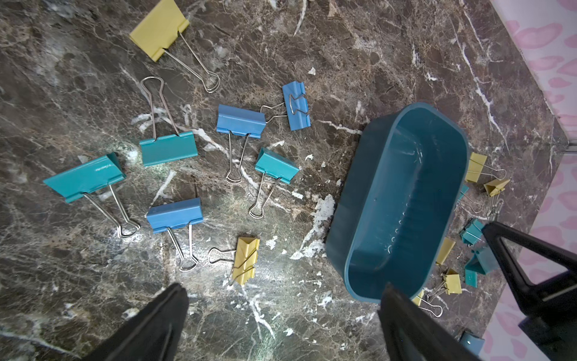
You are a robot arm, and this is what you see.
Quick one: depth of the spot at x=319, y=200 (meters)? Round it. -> around 0.29 meters
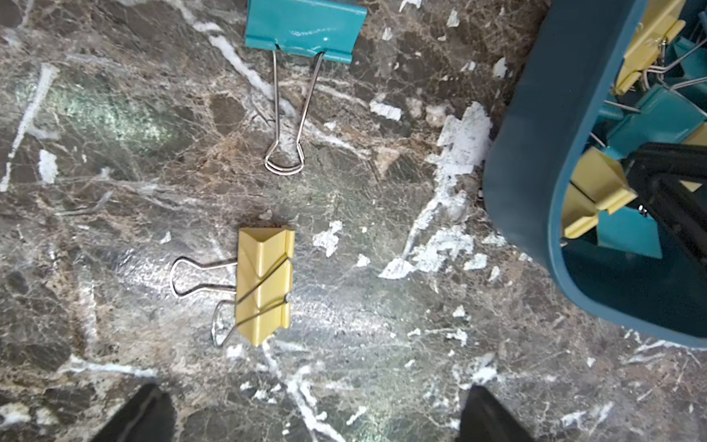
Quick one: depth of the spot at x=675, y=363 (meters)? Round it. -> around 0.34 meters
